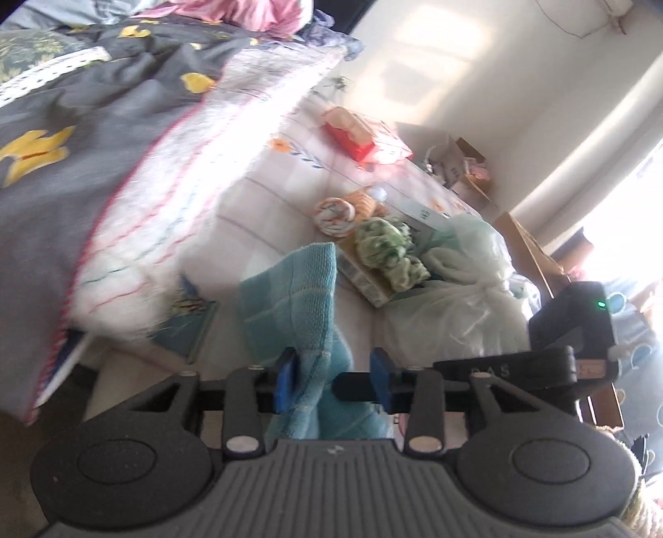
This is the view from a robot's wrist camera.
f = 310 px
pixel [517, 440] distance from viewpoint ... 0.055 m
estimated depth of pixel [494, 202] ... 1.807 m
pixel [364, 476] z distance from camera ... 0.051 m
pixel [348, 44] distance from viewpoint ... 1.329 m
